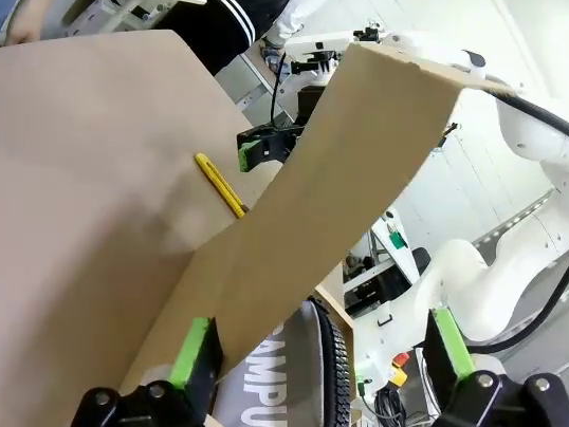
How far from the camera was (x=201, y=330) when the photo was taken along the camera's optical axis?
132 mm

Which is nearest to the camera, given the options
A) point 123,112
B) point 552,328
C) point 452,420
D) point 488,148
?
point 452,420

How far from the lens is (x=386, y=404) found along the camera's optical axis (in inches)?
34.14

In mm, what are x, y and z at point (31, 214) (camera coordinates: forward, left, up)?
(245, 190, -1)

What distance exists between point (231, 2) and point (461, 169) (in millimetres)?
2840

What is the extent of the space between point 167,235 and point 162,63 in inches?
13.25

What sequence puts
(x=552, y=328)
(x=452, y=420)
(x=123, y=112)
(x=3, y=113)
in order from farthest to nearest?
1. (x=552, y=328)
2. (x=123, y=112)
3. (x=3, y=113)
4. (x=452, y=420)

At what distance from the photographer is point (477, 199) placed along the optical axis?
11.221 feet

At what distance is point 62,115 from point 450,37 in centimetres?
317.8

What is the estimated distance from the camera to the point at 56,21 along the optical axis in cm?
174.0

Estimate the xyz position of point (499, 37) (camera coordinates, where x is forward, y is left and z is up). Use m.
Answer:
(2.668, -1.826, 1.493)

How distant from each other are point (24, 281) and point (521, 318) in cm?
327.6

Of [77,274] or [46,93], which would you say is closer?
[77,274]

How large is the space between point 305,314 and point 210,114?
1.354 feet

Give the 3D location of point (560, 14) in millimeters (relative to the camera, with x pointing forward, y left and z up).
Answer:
(2237, -2234, 1612)

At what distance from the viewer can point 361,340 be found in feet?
2.487

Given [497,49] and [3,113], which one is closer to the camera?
[3,113]

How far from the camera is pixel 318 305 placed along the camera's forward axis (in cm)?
35.2

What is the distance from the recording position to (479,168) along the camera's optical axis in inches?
128.96

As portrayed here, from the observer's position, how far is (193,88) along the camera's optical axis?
0.626 m

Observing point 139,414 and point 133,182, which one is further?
point 133,182

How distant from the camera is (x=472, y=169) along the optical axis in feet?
10.768

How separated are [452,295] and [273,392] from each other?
531mm
